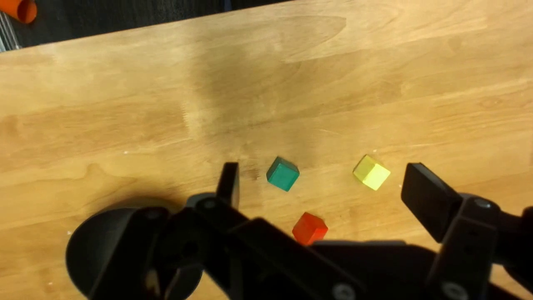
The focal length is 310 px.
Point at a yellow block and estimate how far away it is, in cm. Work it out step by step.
Position in the image: (371, 173)
Opposite edges: (358, 163), (383, 182)
Size in pixels = √((383 − 358)² + (182 − 163)²) = 31 px
Physical size ≈ 4.2 cm
Depth = focal length × physical size ÷ size in pixels = 310 × 4.2 ÷ 31 = 42.0 cm
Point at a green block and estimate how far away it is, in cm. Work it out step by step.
Position in the image: (284, 173)
Opposite edges: (271, 166), (294, 181)
Size in pixels = √((294 − 271)² + (181 − 166)²) = 27 px
Physical size ≈ 3.9 cm
Depth = focal length × physical size ÷ size in pixels = 310 × 3.9 ÷ 27 = 44.8 cm
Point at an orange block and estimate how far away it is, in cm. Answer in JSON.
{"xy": [310, 229], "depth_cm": 44.9}
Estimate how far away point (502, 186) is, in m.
0.484
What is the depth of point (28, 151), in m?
0.398
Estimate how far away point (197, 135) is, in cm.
41.2
